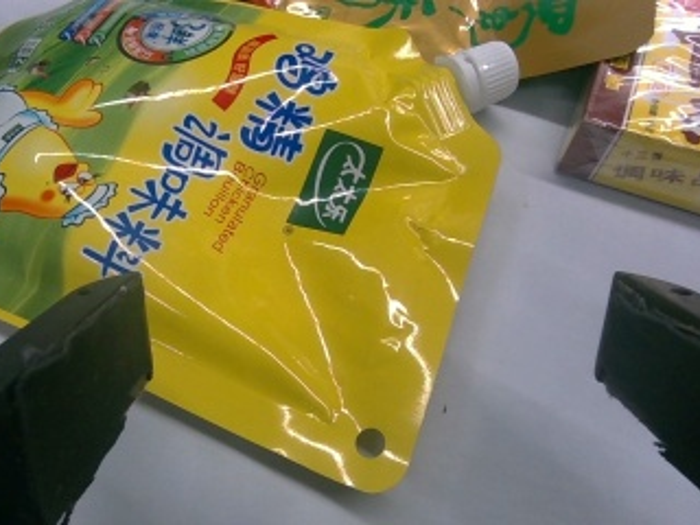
### Can you tell me which is farther away, point column 82, row 114 or point column 598, row 491?
point column 82, row 114

### What is the depth value of the white spout cap at column 482, row 68?
15.8 centimeters

### What distance separates point column 530, row 88 from the camera?
18.2 centimeters

### How far does point column 9, row 265 lie from the point of view of this shot?
13.4 centimeters

### In three-dimensional space, how far apart are the white spout cap at column 482, row 68 and point column 646, row 438?
11.9 centimeters

### how far apart point column 9, row 265 and point column 189, row 340
6.2 centimeters

### What is the depth value of point column 646, row 438?
12.5 centimeters

### What distance is point column 191, row 504 from the camera at?
11.5 centimeters

